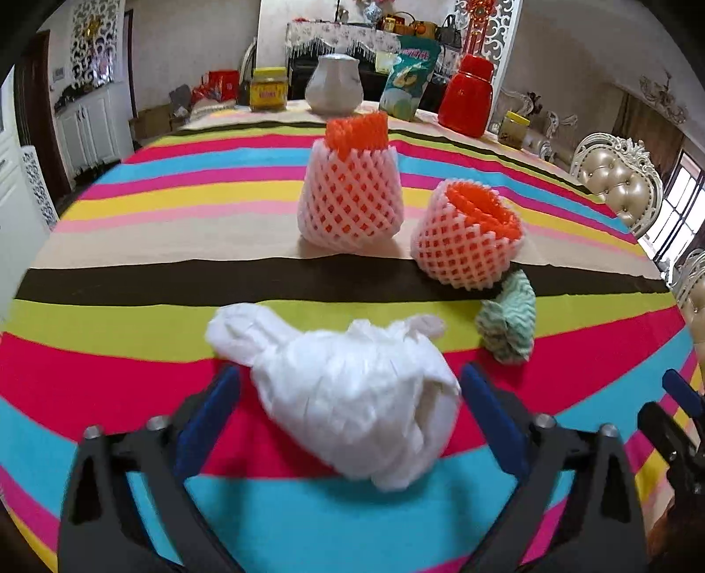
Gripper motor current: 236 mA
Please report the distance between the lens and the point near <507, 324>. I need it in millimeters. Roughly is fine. 144
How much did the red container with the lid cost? I can't tell its price from a photo.
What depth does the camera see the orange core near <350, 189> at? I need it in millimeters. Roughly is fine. 168
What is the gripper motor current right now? The gripper motor current is 236 mA.
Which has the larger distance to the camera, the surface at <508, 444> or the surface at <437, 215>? surface at <437, 215>
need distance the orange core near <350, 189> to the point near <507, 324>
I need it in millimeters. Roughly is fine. 130
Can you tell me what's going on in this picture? A gripper with two dark fingers is poised over a crumpled white bundle on a table with a colorful striped covering, with foam-net sleeves and various containers further back.
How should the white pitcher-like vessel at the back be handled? Gently, keeping it upright.
